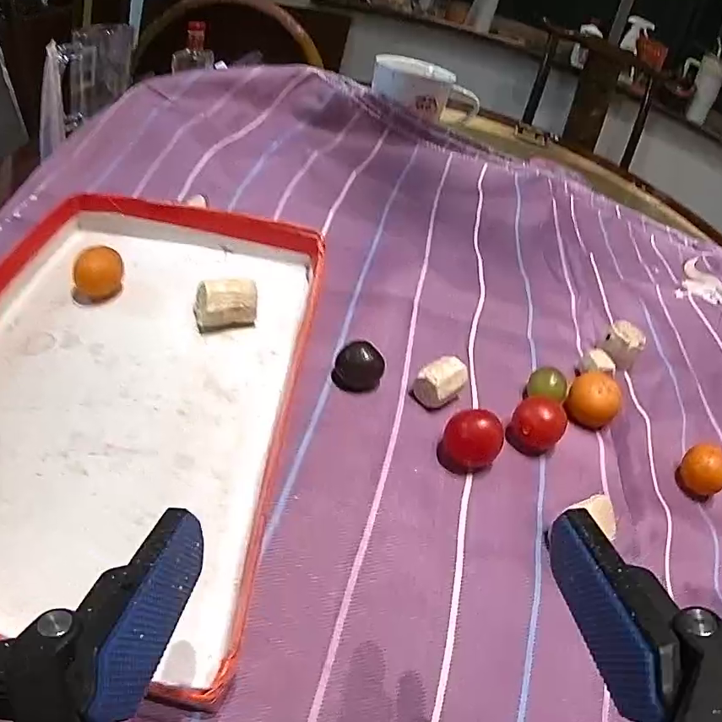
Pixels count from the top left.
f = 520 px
1. From the camera's view, does the white mug sit to the right or to the left of the green fruit @ (547, 382)?
Left
2. Is the width of the dark plum smaller than 4.3 cm? Return a boolean.
True
3. Would the pale chunk be too wide for fingers opened to 2 cm? Return a boolean.
True
4. The green fruit @ (547, 382) stays put; if you carried the dark plum there, would you move it right or left across the image?
Right
